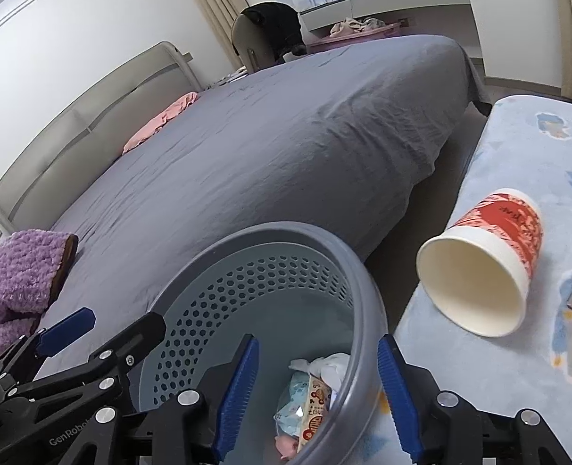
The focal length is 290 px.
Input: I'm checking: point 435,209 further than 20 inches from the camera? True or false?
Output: true
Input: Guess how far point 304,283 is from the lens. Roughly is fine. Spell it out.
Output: thirteen inches
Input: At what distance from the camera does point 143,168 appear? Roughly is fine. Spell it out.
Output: thirty-five inches
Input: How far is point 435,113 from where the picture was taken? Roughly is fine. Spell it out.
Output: twenty-five inches
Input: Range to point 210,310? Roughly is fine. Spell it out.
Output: thirteen inches
